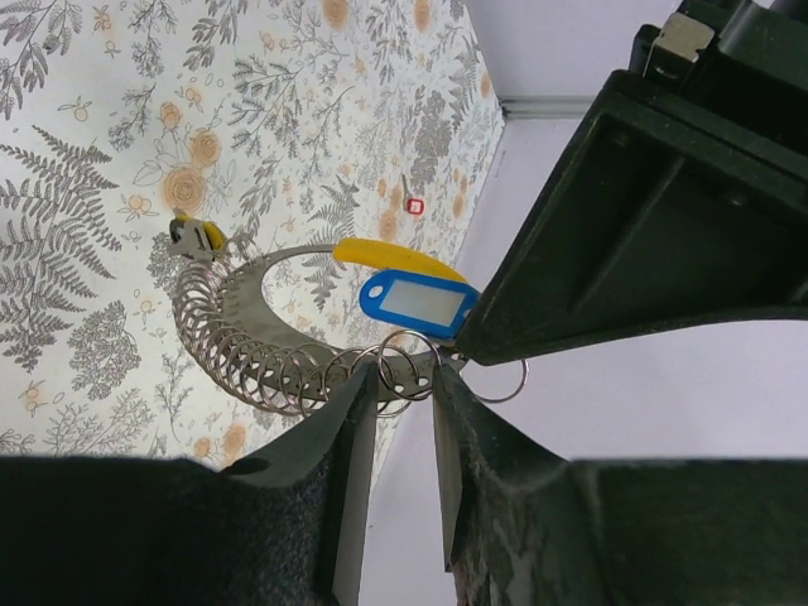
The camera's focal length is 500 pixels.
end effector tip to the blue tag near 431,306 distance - 1 in
